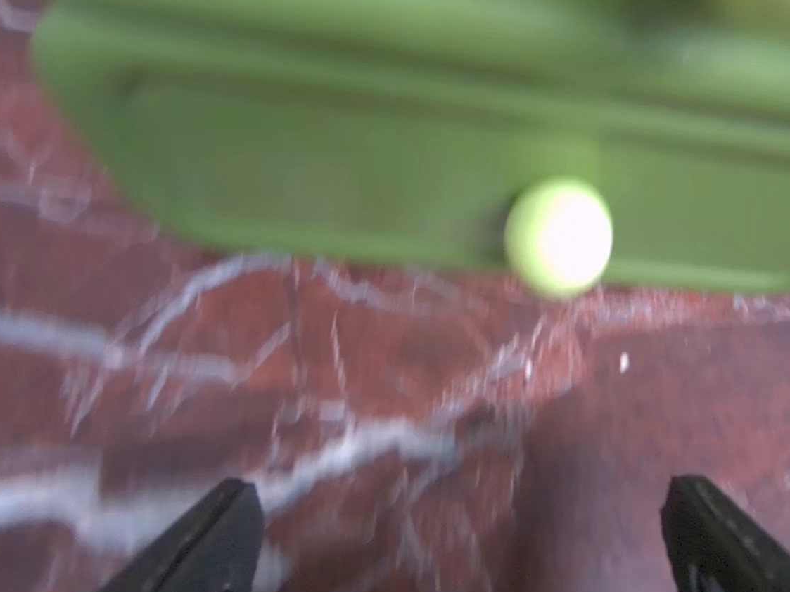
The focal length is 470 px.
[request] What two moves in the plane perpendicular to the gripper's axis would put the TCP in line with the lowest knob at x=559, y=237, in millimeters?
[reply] Right by 19 millimeters, up by 46 millimeters.
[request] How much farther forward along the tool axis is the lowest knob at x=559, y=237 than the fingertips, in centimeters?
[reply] Approx. 2.0 centimeters.
